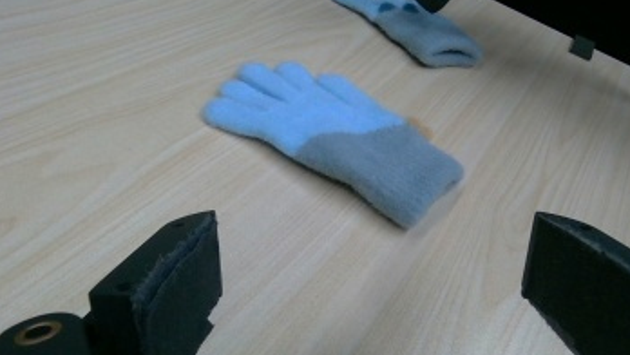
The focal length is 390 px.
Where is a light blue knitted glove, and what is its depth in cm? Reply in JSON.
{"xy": [303, 113], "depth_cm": 20.9}
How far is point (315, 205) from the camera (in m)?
0.184
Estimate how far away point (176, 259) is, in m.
0.075
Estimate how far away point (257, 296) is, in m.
0.150
